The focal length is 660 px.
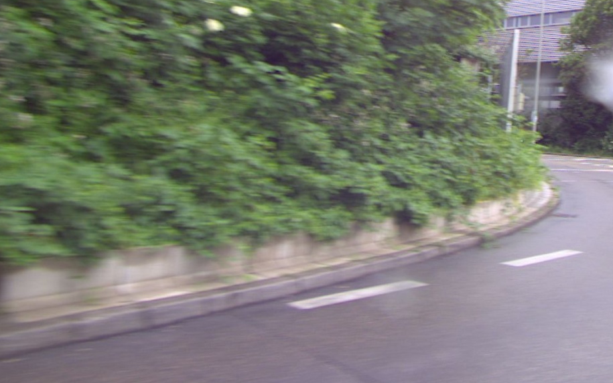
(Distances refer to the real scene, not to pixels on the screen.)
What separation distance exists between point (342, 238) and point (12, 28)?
3.76m

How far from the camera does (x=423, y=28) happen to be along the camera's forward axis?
38.7ft

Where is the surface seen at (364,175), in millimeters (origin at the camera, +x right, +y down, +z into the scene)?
(672, -179, 7530)

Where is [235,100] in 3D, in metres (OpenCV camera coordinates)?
(-0.78, -0.99, 7.65)

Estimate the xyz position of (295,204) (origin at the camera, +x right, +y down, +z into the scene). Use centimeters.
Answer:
(-11, 13, 727)

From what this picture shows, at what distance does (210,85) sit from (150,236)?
106 inches

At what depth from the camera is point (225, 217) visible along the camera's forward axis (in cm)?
636

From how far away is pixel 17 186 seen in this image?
5.31 metres

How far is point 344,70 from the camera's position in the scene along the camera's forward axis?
27.1 ft

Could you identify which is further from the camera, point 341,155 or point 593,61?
point 593,61

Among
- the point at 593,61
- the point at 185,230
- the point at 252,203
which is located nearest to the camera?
the point at 185,230

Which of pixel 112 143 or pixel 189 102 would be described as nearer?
pixel 112 143

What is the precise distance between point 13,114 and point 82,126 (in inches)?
27.2

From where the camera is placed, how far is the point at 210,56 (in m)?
8.30

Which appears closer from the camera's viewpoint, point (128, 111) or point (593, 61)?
point (128, 111)

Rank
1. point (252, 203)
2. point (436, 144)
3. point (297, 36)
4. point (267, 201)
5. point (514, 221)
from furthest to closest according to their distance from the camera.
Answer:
point (436, 144)
point (514, 221)
point (297, 36)
point (267, 201)
point (252, 203)

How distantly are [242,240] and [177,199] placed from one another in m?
0.69

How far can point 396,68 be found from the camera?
11.4 m

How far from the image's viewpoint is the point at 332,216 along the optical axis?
7.22 meters

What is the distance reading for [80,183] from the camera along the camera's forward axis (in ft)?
19.2

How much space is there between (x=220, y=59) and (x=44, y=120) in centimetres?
236

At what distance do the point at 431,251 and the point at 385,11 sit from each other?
174 inches

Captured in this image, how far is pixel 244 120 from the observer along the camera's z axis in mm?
7529
